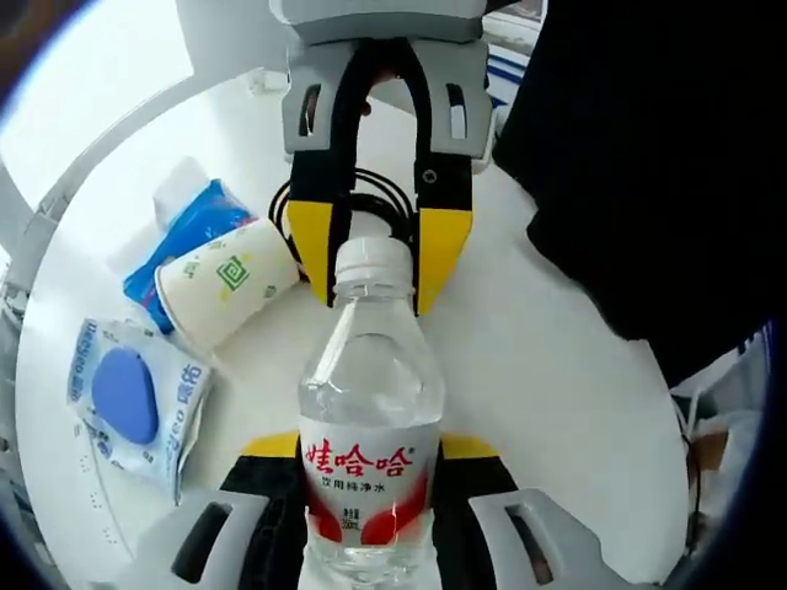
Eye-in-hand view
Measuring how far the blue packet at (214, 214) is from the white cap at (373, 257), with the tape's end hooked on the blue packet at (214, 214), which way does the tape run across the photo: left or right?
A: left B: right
B: right
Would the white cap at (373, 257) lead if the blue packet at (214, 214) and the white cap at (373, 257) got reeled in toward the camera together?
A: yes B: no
A: yes
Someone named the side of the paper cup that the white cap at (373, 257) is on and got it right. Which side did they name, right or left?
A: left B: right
B: right
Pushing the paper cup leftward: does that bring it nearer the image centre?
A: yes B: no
B: no
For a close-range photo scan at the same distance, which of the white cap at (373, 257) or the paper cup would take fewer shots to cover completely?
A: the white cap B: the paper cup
A: the white cap
